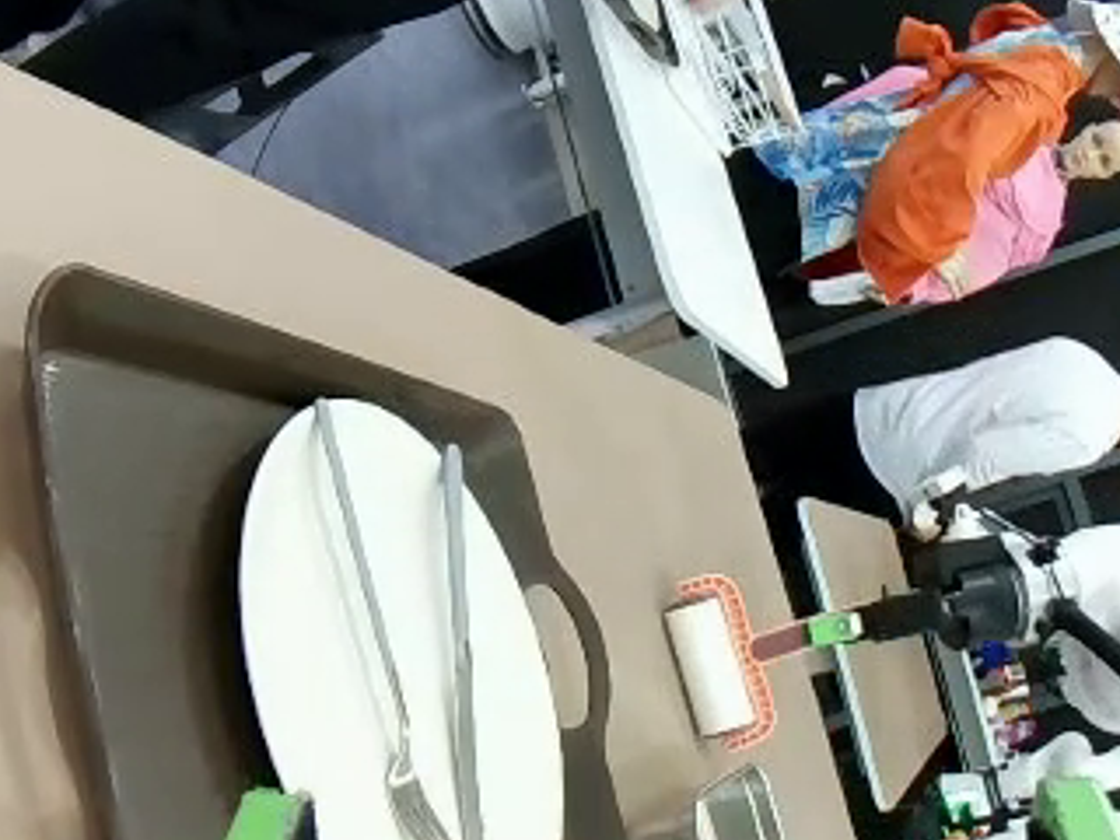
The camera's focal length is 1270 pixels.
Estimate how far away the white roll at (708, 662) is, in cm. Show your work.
Physical size ≈ 10.4 cm
Endpoints: (691, 604), (729, 731)
Apparent size = √((729 − 691)² + (731 − 604)²) = 133 px
Depth = focal length × physical size / apparent size = 1270 × 10.4 / 133 = 99.3 cm
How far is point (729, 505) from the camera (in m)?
1.272
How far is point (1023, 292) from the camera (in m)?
4.639
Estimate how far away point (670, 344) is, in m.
1.678
